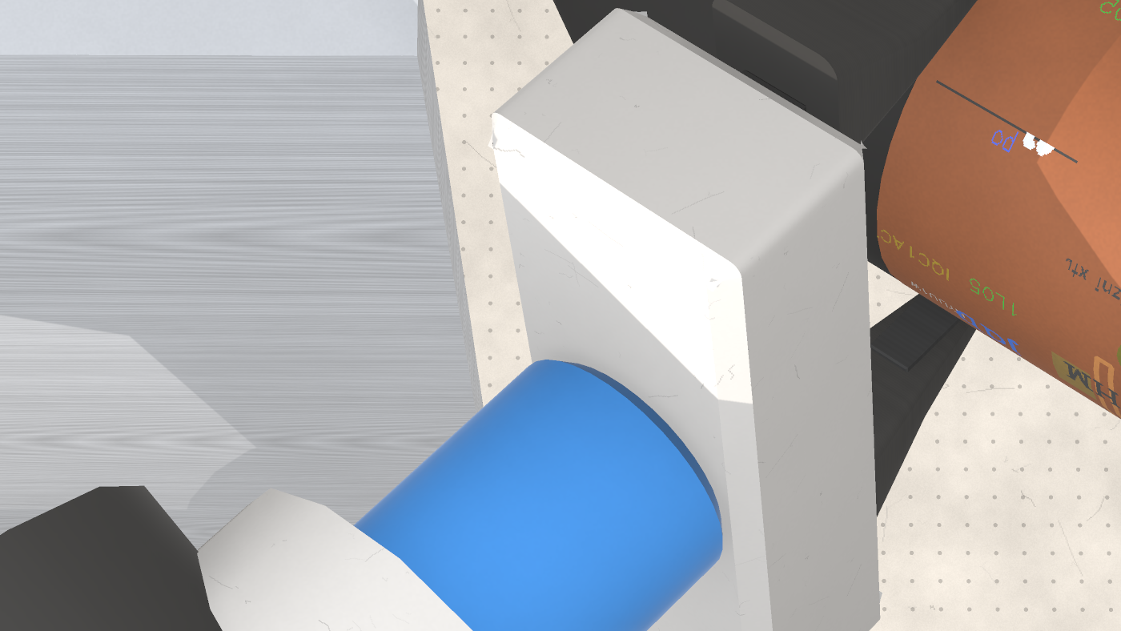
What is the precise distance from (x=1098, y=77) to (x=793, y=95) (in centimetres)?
6.0

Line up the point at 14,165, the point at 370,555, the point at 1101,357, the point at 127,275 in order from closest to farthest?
1. the point at 370,555
2. the point at 1101,357
3. the point at 14,165
4. the point at 127,275

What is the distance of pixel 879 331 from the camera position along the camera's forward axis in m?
0.617

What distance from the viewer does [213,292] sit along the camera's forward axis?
897 mm

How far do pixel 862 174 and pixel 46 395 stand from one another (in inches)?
24.38

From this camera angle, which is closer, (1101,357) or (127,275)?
(1101,357)

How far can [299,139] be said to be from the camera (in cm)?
72.5

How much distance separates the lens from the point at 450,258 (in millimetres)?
851

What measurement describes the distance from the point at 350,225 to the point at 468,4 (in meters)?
1.038

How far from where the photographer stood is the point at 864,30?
519 millimetres

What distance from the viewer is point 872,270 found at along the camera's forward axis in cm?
180.4

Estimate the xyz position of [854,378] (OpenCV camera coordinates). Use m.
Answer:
(0.052, 0.011, 0.534)

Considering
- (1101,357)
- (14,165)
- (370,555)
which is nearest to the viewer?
(370,555)

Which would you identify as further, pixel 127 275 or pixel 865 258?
pixel 127 275

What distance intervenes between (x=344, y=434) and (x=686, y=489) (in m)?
0.634

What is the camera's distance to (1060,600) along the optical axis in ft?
5.788

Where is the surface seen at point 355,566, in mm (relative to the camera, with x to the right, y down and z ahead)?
(-33, 41, 491)

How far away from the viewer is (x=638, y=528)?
1.705 feet

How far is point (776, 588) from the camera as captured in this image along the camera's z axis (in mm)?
555

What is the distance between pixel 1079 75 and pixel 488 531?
0.441 feet

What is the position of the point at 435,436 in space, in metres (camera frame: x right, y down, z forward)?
(-0.047, 0.046, 1.155)

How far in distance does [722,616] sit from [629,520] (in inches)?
2.15
